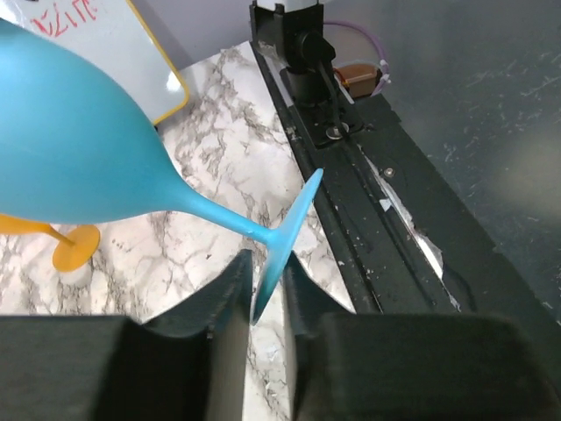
the point at column 131, row 235 depth value:
46.8 cm
the point at column 139, row 191 depth value:
14.0 cm
the point at column 467, row 49 depth value:
48.3 cm
the point at column 95, row 17 depth value:
51.8 cm
the point at column 319, row 191 depth value:
42.3 cm
the point at column 546, row 123 depth value:
38.3 cm
